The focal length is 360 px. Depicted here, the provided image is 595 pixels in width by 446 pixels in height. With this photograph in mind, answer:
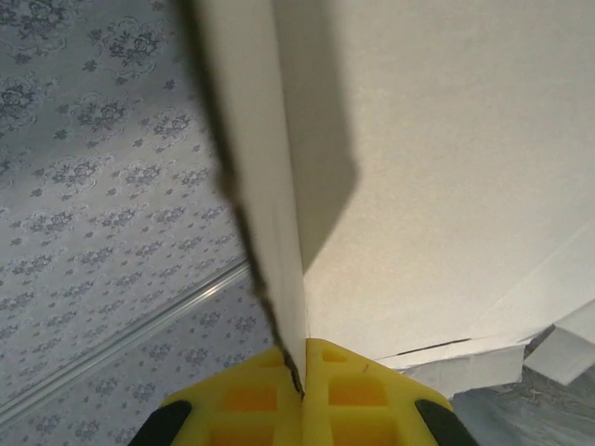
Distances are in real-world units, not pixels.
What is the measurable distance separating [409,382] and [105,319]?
0.81 metres

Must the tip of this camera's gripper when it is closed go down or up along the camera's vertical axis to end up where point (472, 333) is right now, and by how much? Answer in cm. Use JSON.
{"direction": "down", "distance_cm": 2.2}

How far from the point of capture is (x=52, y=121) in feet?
1.23

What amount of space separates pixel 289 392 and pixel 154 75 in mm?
420

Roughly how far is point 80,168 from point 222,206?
27.6 centimetres

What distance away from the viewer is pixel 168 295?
82.5 cm

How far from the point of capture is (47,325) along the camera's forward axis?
0.64 m

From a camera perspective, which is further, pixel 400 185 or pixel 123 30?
pixel 123 30

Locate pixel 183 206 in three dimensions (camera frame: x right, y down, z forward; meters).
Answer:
(-0.194, -0.028, 0.611)

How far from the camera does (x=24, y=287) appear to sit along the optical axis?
1.750 feet

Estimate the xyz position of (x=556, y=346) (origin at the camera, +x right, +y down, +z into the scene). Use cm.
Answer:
(14.3, 6.8, 19.9)

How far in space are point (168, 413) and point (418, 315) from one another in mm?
132

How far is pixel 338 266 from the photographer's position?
13.6 centimetres

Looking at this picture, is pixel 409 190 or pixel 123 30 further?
pixel 123 30

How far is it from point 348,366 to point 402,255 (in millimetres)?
71

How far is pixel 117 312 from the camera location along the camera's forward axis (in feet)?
2.45

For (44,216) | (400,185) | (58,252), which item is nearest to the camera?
(400,185)

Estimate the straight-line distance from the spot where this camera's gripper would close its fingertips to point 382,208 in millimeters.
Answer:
57

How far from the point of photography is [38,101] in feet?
1.15

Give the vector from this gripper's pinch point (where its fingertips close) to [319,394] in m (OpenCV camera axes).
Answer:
(0.003, -0.004, -0.027)

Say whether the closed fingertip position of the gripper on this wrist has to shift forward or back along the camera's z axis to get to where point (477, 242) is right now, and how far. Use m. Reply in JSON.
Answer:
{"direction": "forward", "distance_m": 0.048}

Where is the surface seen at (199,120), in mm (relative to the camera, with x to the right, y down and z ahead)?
(-134, -140, 489)

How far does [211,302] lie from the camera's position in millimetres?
878

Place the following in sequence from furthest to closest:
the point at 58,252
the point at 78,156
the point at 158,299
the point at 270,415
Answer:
the point at 158,299
the point at 58,252
the point at 78,156
the point at 270,415

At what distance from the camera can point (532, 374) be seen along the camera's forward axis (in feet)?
0.83

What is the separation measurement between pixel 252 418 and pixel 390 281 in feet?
0.32

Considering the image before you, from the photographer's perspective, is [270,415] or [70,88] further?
[70,88]
